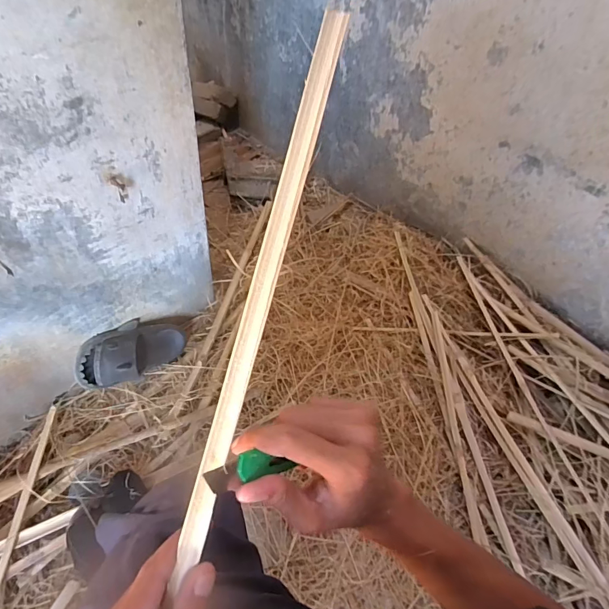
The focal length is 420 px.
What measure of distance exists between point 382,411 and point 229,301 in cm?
50.3

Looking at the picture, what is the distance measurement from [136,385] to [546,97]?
1158mm

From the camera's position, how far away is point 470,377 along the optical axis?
106.8 cm

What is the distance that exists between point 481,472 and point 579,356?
39.4 cm

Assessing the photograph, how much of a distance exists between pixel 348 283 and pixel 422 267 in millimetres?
220

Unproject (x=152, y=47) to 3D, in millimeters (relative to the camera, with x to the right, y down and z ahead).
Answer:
(-242, -395, 636)

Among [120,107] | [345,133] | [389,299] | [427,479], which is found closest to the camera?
[120,107]

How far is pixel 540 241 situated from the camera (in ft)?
3.91

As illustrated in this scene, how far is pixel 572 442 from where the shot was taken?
3.321 feet

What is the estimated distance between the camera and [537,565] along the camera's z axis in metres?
0.89

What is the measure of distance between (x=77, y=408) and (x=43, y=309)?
32.2 cm

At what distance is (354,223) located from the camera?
139.7 cm

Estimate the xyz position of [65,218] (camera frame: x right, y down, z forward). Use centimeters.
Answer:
(-42.3, -15.0, 68.2)

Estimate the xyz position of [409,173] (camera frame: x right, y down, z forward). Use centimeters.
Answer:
(30.3, -39.4, 136.1)

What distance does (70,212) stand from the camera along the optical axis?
68.5 cm

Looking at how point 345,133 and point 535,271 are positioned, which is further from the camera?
point 345,133

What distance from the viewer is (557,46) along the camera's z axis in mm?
980

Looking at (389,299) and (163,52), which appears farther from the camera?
(389,299)

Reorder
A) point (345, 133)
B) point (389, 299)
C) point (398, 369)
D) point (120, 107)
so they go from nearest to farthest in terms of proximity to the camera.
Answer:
point (120, 107) < point (398, 369) < point (389, 299) < point (345, 133)

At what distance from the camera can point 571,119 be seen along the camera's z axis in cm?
101.8

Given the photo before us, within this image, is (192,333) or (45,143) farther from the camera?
(192,333)

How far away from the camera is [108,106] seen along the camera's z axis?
63.3 centimetres

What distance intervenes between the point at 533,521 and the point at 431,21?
1172mm
